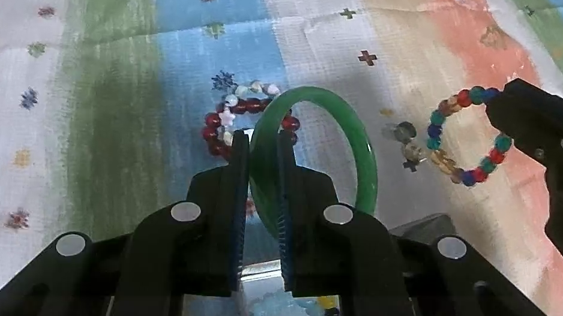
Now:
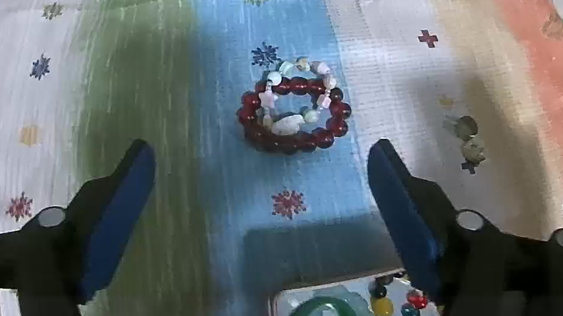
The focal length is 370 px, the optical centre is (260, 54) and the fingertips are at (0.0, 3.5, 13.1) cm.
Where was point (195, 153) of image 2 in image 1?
[167, 167]
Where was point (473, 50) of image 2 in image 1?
[410, 65]
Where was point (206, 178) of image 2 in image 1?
[176, 187]
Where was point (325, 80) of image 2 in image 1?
[275, 99]
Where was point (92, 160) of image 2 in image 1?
[80, 178]
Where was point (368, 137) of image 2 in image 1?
[314, 146]
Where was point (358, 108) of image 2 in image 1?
[305, 121]
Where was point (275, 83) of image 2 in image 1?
[232, 104]
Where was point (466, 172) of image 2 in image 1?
[407, 170]
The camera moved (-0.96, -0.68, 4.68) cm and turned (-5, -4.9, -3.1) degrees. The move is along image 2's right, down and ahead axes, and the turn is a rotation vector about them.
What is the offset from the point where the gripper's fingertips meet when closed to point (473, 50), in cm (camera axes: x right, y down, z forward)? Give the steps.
Same point in image 1: (410, 65)
Lens distortion: too large to triangulate
Depth by eye ≈ 30.1 cm
Right of the camera ≈ 19.7 cm
Down from the camera ≈ -0.4 cm
Offset = (right, down, depth) − fingertips = (19.7, -0.4, 30.1) − (0.0, 3.5, 13.1) = (19.7, -3.9, 17.0) cm
Between the fingers? no
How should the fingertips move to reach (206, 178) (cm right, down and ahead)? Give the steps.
Same point in image 1: (176, 187)
Lens distortion: too large to triangulate
Depth by eye ≈ 23.6 cm
Right of the camera ≈ -3.7 cm
Down from the camera ≈ 8.3 cm
Offset = (right, down, depth) − fingertips = (-3.7, 8.3, 23.6) − (0.0, 3.5, 13.1) = (-3.7, 4.8, 10.5) cm
Between the fingers? no
